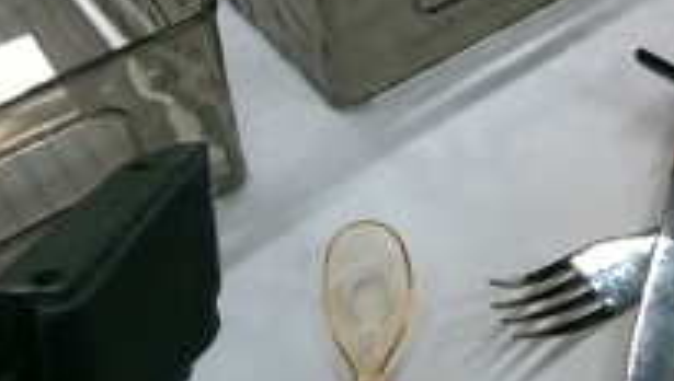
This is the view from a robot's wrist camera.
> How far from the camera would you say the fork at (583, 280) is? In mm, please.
218 mm
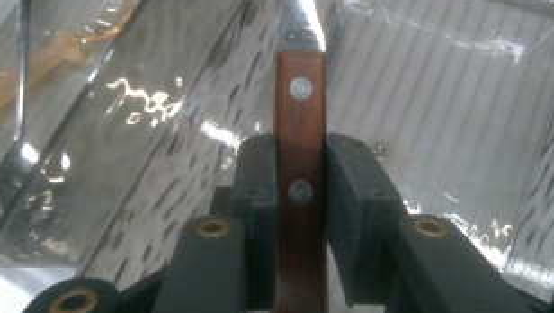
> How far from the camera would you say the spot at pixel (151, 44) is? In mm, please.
177 mm
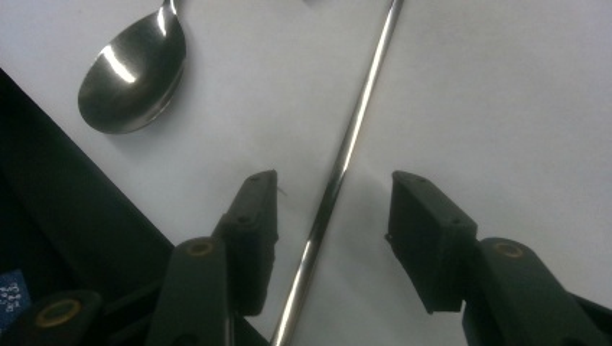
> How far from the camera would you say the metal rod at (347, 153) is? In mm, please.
121 mm
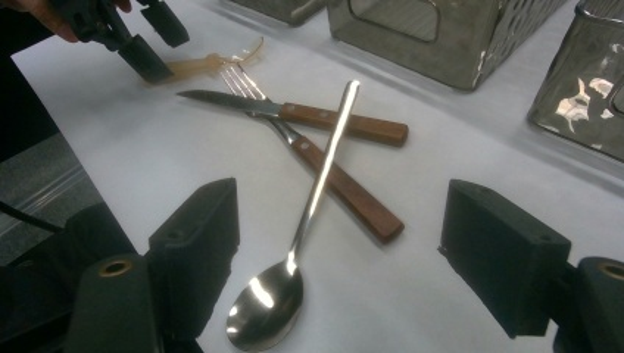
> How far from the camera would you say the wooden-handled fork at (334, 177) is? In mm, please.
204 mm
